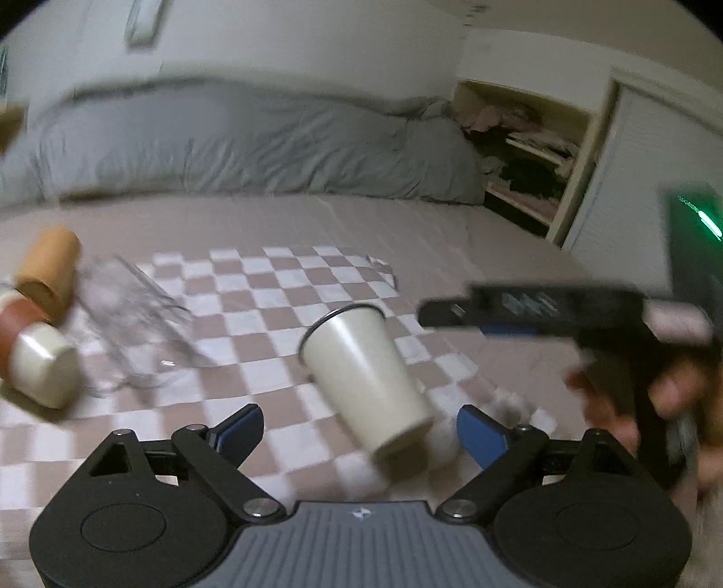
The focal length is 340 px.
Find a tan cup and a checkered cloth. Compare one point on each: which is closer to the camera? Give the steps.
Tan cup: pixel (355, 362), depth ≈ 24.1 cm
Checkered cloth: pixel (252, 307), depth ≈ 35.8 cm
Depths: 24.1 < 35.8
Answer: tan cup
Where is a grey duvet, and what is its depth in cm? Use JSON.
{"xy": [194, 135], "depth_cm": 76.9}
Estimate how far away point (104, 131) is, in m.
0.606
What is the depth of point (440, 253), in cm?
83.1
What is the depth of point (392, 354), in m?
0.250
